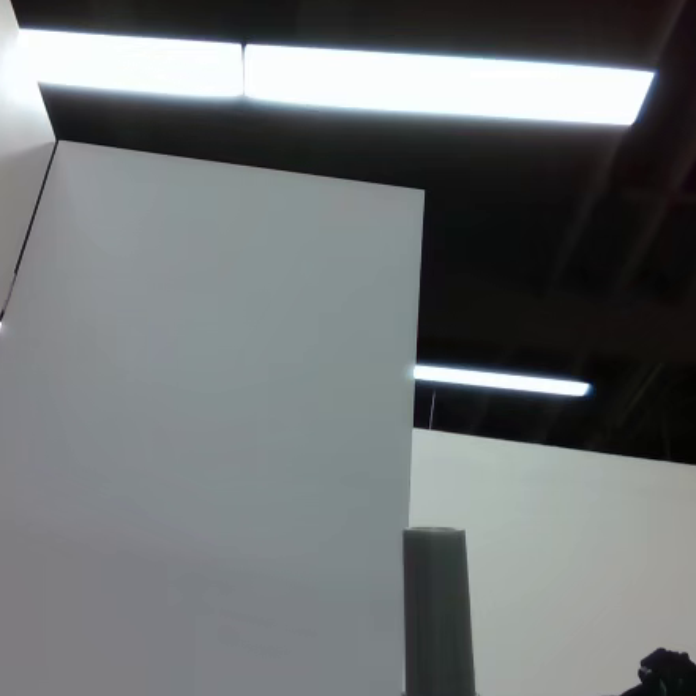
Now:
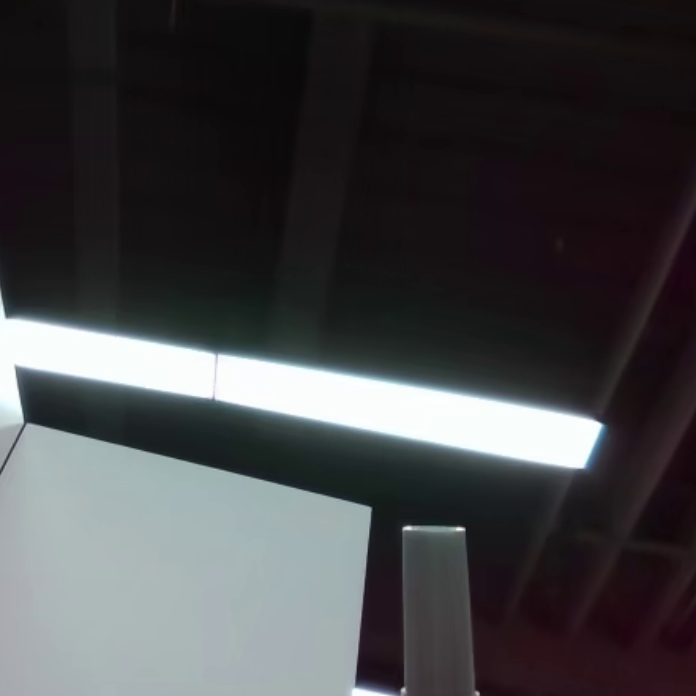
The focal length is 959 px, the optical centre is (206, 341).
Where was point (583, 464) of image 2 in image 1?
[633, 119]
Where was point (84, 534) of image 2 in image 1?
[134, 248]
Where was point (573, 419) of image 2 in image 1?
[626, 72]
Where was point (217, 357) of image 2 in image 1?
[244, 49]
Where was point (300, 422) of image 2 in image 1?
[336, 110]
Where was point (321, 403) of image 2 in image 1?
[356, 87]
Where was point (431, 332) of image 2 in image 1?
out of view
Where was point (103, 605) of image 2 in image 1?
[163, 314]
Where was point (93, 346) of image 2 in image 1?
[112, 52]
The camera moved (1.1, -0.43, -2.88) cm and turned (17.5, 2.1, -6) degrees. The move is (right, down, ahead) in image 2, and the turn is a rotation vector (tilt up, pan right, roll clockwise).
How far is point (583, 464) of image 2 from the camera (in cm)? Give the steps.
Same point in image 1: (633, 119)
Lens distortion: small
Without the rotation = (633, 119) rotated by (-17.5, -2.1, 6) degrees = (590, 459)
Disparity in x = 590 - 583 = 7 px, too small to triangulate
Depth by eye ≈ 308.7 cm
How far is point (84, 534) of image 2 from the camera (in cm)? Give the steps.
Same point in image 1: (134, 248)
Lens distortion: small
Without the rotation = (134, 248) rotated by (-17.5, -2.1, 6) degrees = (92, 535)
Disparity in x = 92 - 84 = 8 px, too small to triangulate
Depth by eye ≈ 101.0 cm
